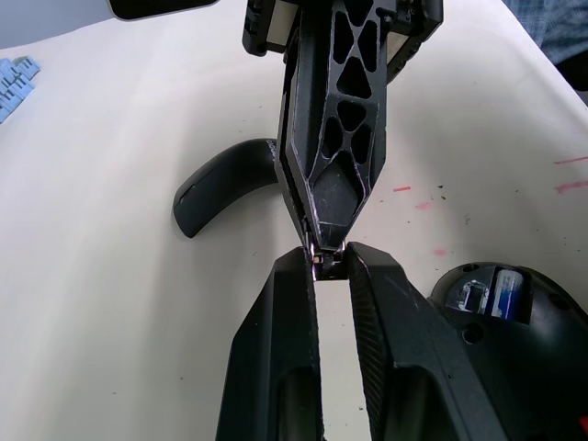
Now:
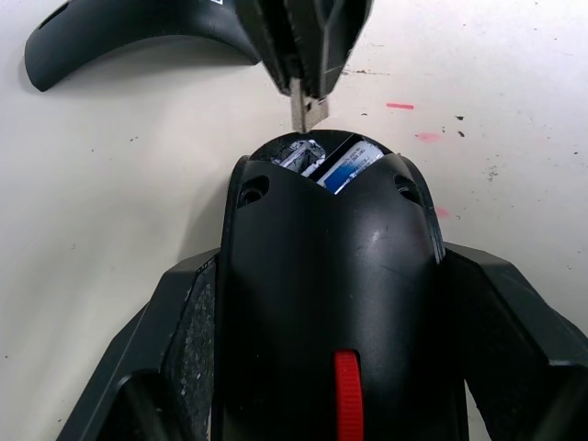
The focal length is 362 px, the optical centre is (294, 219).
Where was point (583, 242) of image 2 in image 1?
[527, 248]
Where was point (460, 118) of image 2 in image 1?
[440, 186]
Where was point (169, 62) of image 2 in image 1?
[255, 199]
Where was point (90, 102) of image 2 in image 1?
[220, 237]
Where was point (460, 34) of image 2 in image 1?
[429, 124]
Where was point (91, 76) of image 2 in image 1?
[214, 220]
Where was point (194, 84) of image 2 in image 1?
[275, 209]
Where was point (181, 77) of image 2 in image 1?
[266, 207]
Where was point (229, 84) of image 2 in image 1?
hidden
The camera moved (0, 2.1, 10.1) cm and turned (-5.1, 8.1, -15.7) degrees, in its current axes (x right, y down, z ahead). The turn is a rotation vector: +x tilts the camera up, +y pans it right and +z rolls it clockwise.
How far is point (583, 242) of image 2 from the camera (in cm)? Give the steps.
Match in image 1: (527, 248)
Lens distortion: too large to triangulate
Depth: about 11.6 cm
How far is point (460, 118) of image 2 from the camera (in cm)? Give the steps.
Match in image 1: (440, 186)
Lens distortion: small
Corrected for the turn = (440, 186) rotated by (5.1, -8.1, 15.7) degrees = (392, 188)
Parallax in y = 188 - 118 = 70 px
Pixels from centre = 188 - 219 = -31 px
Depth = (focal length * move down - pixels from centre * move ahead) / parallax = (362 * 2.1 - (-31) * 10.1) / 70 = (760.2 - (-313.1)) / 70 = 1073.3 / 70 = 15.3 cm
